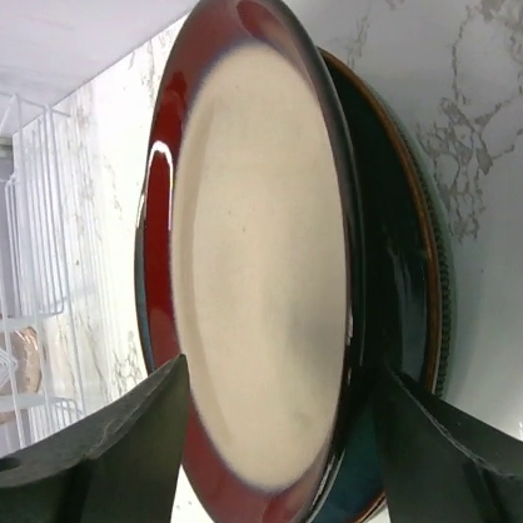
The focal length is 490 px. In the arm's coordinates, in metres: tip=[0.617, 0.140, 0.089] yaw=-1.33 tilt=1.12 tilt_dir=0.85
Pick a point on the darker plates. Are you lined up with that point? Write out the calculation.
Darker plates: pixel (403, 263)
Going straight down, the gripper lands at: (411, 349)
Gap right in the picture ≈ 0.029 m
Gap up in the picture ≈ 0.031 m
Picture right, in the arm's axes = (cos(yaw), sin(yaw)) = (cos(-1.33), sin(-1.33)) = (0.238, -0.971)
Picture up, in the arm's axes = (-sin(yaw), cos(yaw)) = (0.971, 0.238)
Move = gap right * picture right + gap up * picture up = 0.029 * (0.238, -0.971) + 0.031 * (0.971, 0.238) = (0.037, -0.021) m
New position = tip + move = (0.617, 0.140) + (0.037, -0.021) = (0.654, 0.119) m
Distance to move = sqrt(0.037^2 + (-0.021)^2) = 0.043 m
Lined up (within 0.02 m)? 0.043 >= 0.02, so no
